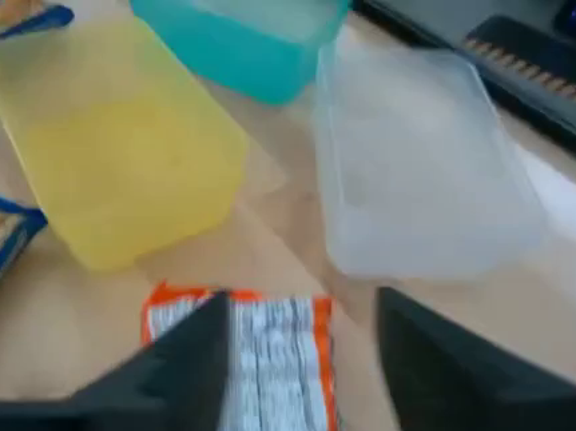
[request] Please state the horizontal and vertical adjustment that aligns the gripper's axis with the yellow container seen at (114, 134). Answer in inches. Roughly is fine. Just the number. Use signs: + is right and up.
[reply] [-5, 1]
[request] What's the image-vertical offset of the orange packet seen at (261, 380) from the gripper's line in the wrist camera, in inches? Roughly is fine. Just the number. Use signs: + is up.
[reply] -4
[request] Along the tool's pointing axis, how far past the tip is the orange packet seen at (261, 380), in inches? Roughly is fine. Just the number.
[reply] 4
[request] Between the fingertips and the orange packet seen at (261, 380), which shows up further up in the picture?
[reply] the fingertips
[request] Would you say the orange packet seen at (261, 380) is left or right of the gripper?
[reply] left
